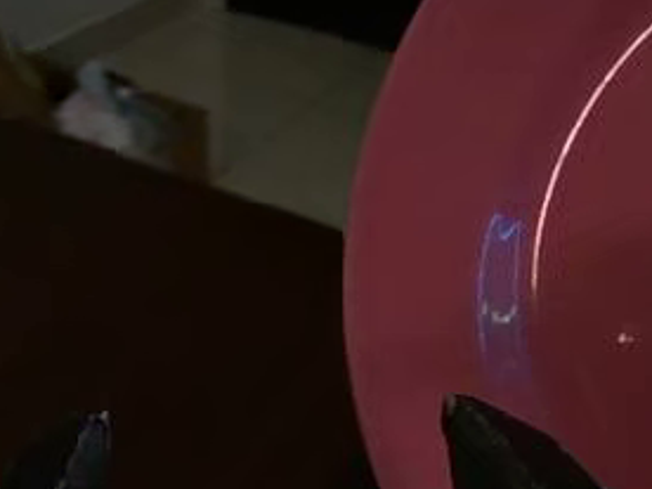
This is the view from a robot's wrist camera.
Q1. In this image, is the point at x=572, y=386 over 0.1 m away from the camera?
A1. Yes

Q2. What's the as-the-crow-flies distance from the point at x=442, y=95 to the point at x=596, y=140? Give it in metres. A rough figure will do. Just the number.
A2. 0.03

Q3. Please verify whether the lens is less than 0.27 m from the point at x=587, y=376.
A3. Yes

